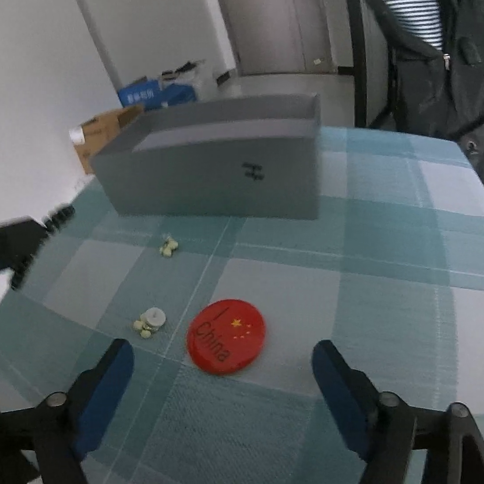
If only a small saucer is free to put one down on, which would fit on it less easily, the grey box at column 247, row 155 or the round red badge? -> the grey box
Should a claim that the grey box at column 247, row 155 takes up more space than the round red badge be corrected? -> no
